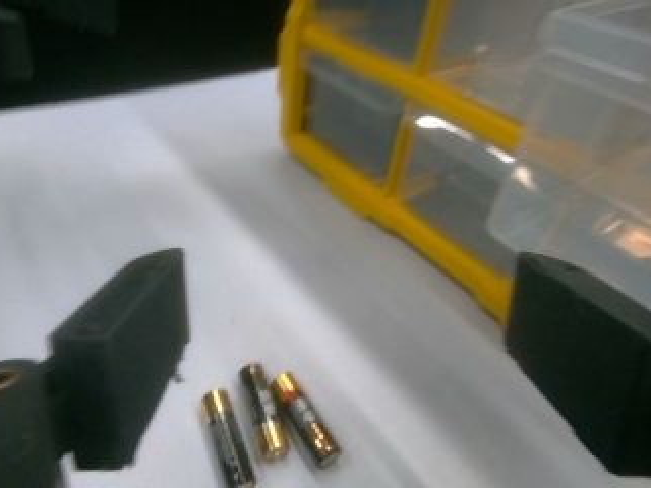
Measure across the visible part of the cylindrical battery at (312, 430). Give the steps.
Physical span ~ 4.9 cm
Edge pixels: (278, 376), (332, 462)
Span in pixels = sqrt((332 - 278)**2 + (462 - 376)**2) = 102 px
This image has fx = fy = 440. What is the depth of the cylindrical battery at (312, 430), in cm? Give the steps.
Distance = focal length * physical span / span in pixels = 440 * 4.9 / 102 = 21.1 cm
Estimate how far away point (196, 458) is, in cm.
20.8
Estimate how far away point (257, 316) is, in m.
0.278
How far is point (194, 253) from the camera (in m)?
0.315
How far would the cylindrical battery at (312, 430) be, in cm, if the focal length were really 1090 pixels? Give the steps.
Distance = focal length * physical span / span in pixels = 1090 * 4.9 / 102 = 52.4 cm
